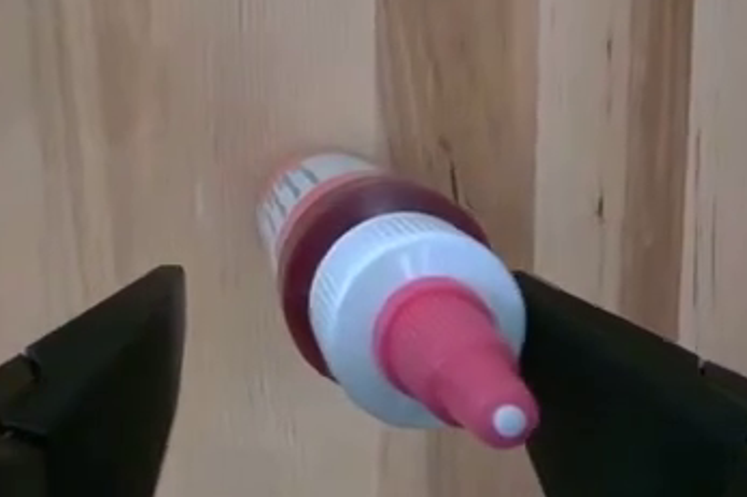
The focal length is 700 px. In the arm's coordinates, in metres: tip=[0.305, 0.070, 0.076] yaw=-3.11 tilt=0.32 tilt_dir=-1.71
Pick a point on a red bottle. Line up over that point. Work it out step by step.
Red bottle: pixel (354, 265)
Where the gripper would land: (354, 305)
Offset right in the picture ~ -0.002 m
Offset up in the picture ~ 0.008 m
Picture right, in the arm's axes = (cos(yaw), sin(yaw)) = (cos(-3.11), sin(-3.11)) = (-1.000, -0.032)
Picture up, in the arm's axes = (-sin(yaw), cos(yaw)) = (0.032, -1.000)
Move = offset right * picture right + offset up * picture up = -0.002 * (-1.000, -0.032) + 0.008 * (0.032, -1.000) = (0.002, -0.008) m
Target = tip + move = (0.305, 0.070) + (0.002, -0.008) = (0.307, 0.062) m
Length of the move = sqrt(0.002**2 + (-0.008)**2) = 0.008 m
Lined up to begin with (within 0.02 m)? 0.008 < 0.02, so yes
